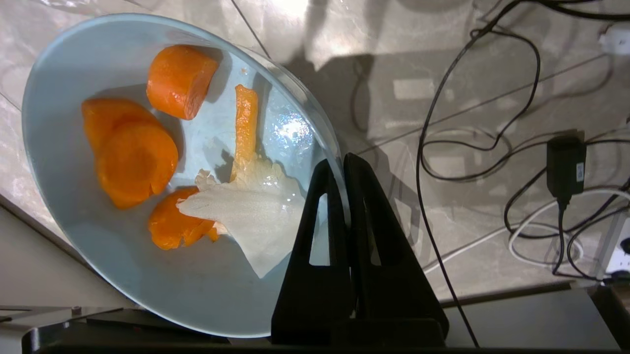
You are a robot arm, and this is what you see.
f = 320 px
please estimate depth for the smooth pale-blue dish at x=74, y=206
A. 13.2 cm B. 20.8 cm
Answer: A.
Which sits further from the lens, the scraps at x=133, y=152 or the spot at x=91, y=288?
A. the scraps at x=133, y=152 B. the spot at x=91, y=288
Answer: B.
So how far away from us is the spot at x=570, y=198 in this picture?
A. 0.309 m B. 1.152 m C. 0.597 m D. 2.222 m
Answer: C.
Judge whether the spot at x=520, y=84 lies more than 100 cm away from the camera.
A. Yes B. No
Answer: B.
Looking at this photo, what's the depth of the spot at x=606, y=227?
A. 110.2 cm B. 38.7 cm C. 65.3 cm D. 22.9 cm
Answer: C.
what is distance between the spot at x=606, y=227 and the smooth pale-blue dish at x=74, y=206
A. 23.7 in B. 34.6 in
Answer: B.
